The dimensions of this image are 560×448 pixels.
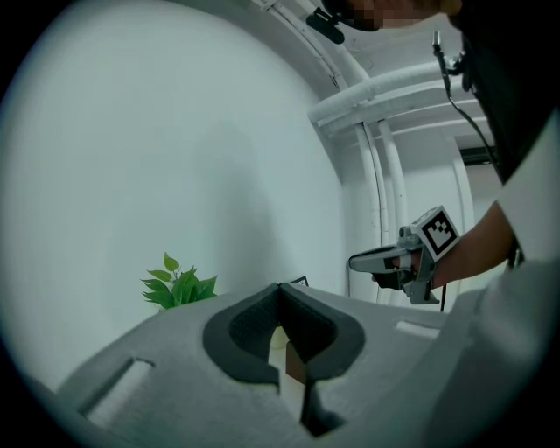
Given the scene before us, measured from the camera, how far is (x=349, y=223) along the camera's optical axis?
118.5 cm

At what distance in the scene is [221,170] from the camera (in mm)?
404

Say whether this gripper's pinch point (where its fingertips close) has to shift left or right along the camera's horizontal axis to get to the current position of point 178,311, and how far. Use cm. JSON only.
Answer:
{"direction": "left", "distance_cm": 6.5}

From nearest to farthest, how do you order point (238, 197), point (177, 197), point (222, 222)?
1. point (177, 197)
2. point (222, 222)
3. point (238, 197)

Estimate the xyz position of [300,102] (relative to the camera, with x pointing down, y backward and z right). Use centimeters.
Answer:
(-93.5, -82.4, 17.0)

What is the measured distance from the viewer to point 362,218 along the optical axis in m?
1.095

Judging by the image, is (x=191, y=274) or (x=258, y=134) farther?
(x=258, y=134)

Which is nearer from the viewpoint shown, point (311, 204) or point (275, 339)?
point (275, 339)

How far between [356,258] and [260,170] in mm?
467

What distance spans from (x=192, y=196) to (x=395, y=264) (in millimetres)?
490

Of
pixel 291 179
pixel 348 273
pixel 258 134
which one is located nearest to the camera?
pixel 258 134

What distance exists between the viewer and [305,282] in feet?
2.189

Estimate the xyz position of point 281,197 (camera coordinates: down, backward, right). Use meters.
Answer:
(-0.112, -0.599, 0.011)

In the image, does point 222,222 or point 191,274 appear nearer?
point 191,274

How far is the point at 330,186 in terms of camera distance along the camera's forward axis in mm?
1003

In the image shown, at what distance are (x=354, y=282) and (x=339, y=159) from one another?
1.250m

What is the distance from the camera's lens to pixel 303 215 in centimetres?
71.1

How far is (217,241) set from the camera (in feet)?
1.263

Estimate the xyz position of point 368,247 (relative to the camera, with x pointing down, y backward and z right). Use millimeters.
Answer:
(232, -1050, 812)

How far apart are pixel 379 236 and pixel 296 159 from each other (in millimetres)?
794

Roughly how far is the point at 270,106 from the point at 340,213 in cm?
98.9

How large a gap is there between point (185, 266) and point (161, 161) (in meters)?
0.298

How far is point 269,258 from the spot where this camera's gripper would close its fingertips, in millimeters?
432

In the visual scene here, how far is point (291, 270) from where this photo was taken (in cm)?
61.7

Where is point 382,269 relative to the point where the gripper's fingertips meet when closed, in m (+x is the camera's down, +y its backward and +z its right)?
(0.025, -0.067, 0.163)

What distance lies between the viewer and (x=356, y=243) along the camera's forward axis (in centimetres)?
114.1

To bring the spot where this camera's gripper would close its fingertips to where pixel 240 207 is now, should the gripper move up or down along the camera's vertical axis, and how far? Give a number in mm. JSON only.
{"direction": "up", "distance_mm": 102}
